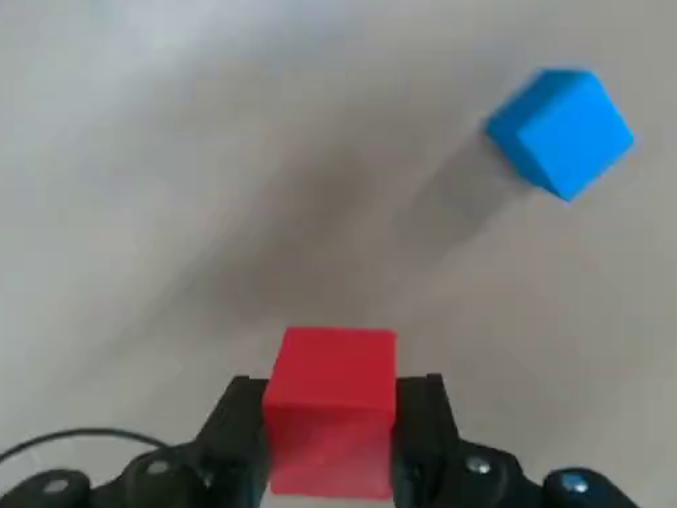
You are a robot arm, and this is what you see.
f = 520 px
Q1. For this photo, is the blue cube seen at (561, 132) or the red cube seen at (331, 426) closer to the camera? Use a full sentence.
A1. When the blue cube seen at (561, 132) and the red cube seen at (331, 426) are compared by distance to the camera, the closer is the red cube.

Q2. Tell me the distance from the viewpoint to the spot at pixel (15, 199). Use a full sentence.
A2. The camera is separated from the spot at pixel (15, 199) by 7.8 in.

Q3. How far is the red cube seen at (331, 426) located from the blue cube seen at (561, 132)? Use a full sentence.
A3. The blue cube seen at (561, 132) lies at a distance from the red cube seen at (331, 426) of about 5.3 in.

Q4. how much deeper in the frame is the spot at pixel (508, 170) than the spot at pixel (152, 84)
Use a full sentence.
A4. Relative to the spot at pixel (152, 84), the spot at pixel (508, 170) is further back by 1.2 in.

Q5. Identify the one closer to the camera: the spot at pixel (207, 411) or the spot at pixel (321, 118). Use a full sentence.
A5. Of the spot at pixel (321, 118) and the spot at pixel (207, 411), the one nearer the lens is the spot at pixel (321, 118).

